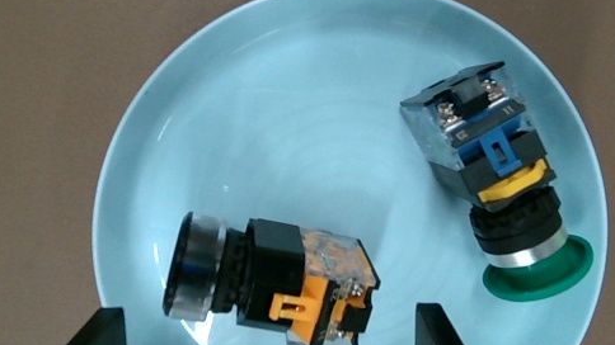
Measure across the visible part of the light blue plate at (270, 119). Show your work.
True span ~ 18.0 cm
Opposite edges: (95, 206), (605, 206)
Span in the image = 605 - 95 = 510 px
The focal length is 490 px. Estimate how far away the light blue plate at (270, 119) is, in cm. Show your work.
Distance = focal length * true span / span in the image = 490 * 18.0 / 510 = 17.3 cm
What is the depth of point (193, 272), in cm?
15.0
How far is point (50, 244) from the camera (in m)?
0.195
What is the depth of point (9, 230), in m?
0.194
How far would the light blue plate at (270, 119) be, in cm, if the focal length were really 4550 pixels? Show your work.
Distance = focal length * true span / span in the image = 4550 * 18.0 / 510 = 160.6 cm
